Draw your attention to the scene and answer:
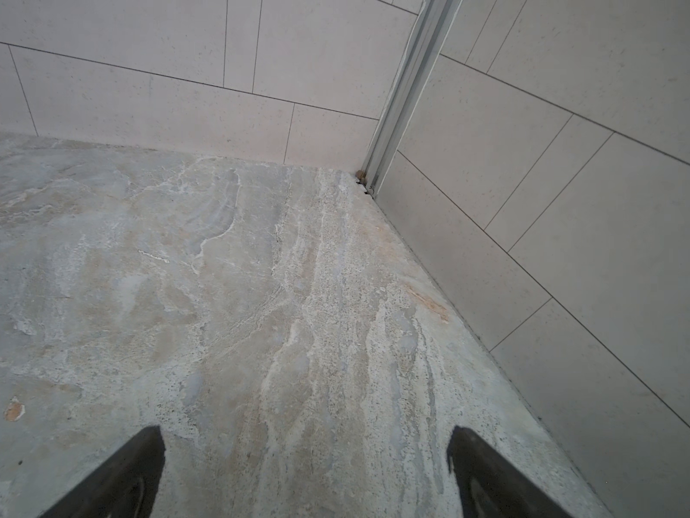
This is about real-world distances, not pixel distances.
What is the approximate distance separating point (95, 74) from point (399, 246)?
15.37 inches

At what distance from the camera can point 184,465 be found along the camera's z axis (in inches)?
5.40

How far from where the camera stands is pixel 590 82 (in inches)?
10.59

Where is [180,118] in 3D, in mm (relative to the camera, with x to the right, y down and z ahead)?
(-210, -166, 352)

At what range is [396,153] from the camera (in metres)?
0.46

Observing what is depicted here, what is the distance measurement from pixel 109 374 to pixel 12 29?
348 millimetres

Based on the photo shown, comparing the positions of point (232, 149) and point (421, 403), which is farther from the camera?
point (232, 149)

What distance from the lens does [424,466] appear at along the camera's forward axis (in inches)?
7.20

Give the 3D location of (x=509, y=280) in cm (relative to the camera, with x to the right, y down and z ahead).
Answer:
(16.5, 2.2, 32.2)

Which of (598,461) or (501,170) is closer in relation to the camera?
(598,461)

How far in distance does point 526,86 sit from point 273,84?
27.9 centimetres

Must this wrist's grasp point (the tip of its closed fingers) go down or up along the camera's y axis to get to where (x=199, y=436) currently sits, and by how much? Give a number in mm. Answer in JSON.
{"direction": "down", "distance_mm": 38}

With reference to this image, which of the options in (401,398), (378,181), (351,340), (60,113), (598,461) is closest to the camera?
(401,398)

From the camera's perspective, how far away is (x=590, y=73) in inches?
10.59

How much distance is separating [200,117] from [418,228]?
322 millimetres

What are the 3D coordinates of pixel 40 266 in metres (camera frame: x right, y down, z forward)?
(-0.224, 0.005, 0.186)

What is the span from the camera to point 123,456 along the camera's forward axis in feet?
0.23

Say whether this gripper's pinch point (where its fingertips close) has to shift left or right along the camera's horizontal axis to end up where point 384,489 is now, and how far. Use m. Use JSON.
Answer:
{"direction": "right", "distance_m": 0.036}

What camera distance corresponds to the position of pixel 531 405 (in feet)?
0.99

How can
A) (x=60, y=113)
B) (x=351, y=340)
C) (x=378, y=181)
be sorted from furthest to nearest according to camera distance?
(x=378, y=181) > (x=60, y=113) > (x=351, y=340)

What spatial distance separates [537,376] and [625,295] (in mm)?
98

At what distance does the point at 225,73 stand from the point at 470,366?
0.40 m

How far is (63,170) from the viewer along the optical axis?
271 mm

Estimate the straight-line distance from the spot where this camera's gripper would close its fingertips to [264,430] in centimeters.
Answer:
9.0

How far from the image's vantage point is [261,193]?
0.36 m

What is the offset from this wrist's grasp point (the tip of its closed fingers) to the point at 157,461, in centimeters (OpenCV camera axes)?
(-4.4, 0.3, -1.1)

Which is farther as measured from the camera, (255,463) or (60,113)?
(60,113)
